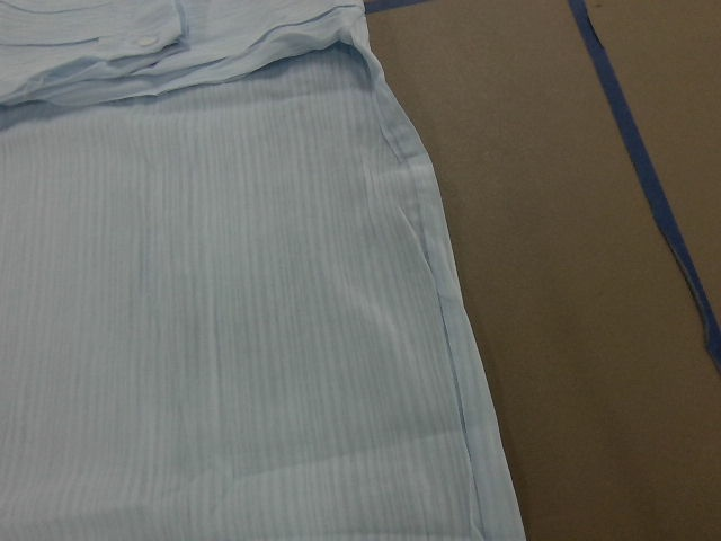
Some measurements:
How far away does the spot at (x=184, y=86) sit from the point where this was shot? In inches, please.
13.1 inches.
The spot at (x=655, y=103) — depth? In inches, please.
11.5 inches.
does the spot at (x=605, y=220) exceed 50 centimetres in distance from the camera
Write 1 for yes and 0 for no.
0
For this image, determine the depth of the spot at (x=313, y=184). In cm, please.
29.7 centimetres.
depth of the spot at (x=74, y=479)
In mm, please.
249 millimetres.
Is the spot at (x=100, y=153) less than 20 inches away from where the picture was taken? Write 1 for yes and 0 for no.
1
